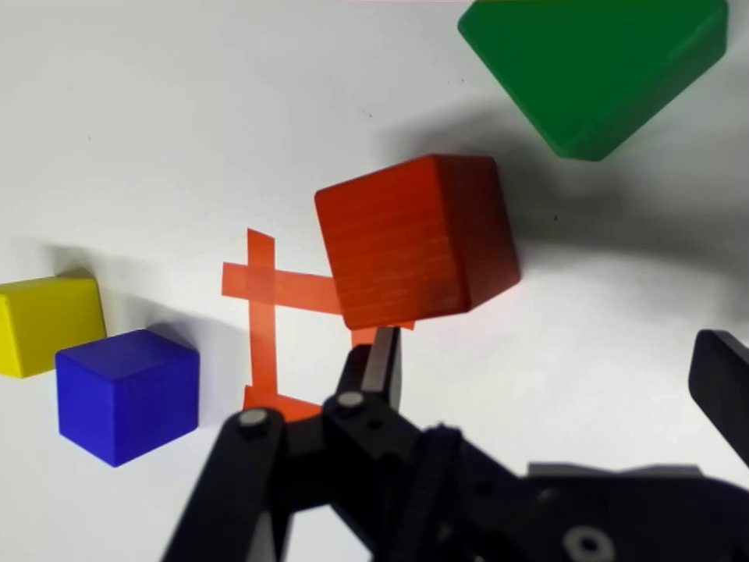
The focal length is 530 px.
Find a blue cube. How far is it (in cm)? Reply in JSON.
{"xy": [126, 375], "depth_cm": 26.7}
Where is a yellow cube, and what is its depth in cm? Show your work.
Location: (37, 317)
Edges: (29, 280), (43, 371)
Size in pixels = √((43 - 29)² + (371 - 280)²) = 92 px
Physical size ≈ 5.4 cm
Distance from the camera = focal length × physical size / size in pixels = 530 × 5.4 / 92 = 31.1 cm
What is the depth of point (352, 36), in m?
0.22
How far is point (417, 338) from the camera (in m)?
0.23
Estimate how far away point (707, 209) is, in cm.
17.3
